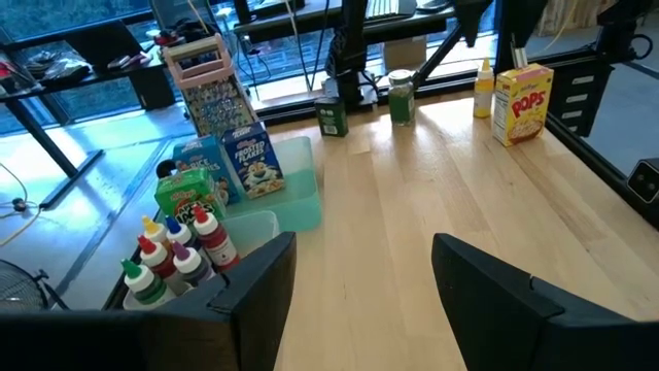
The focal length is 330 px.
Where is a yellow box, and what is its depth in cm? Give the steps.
Location: (522, 82)
Opposite edges: (517, 143), (526, 67)
Span in pixels = √((526 - 517)² + (143 - 67)²) = 77 px
Physical span ≈ 12.9 cm
Distance = focal length · physical span / span in pixels = 330 · 12.9 / 77 = 55.3 cm
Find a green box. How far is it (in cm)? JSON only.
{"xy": [188, 189], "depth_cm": 46.6}
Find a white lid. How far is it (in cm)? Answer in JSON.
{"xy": [138, 283], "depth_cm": 37.8}
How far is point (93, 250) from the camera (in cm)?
188.2
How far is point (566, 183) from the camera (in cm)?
49.7
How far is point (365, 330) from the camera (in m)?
0.381
